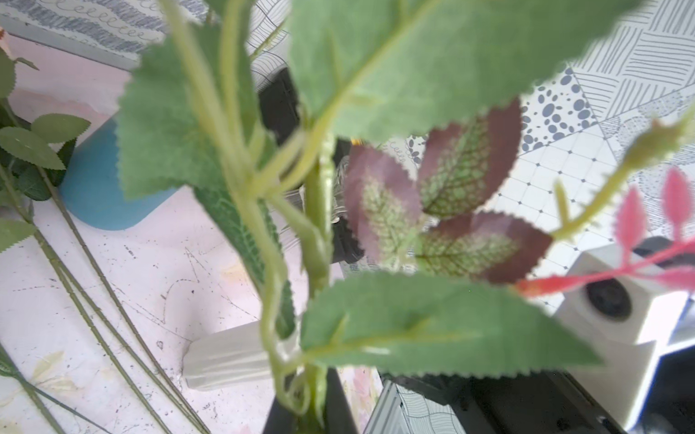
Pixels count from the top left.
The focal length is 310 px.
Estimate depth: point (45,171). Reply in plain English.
0.268 m from the camera.

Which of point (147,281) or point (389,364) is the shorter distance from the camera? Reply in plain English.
Point (389,364), it seems.

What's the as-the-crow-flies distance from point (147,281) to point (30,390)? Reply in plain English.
approx 0.137 m

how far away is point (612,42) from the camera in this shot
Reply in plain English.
I'd estimate 0.637 m.

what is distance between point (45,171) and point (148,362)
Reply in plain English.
~0.218 m

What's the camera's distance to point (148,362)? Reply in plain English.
Around 0.322 m.

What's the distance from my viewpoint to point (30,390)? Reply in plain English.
It's 0.229 m away.

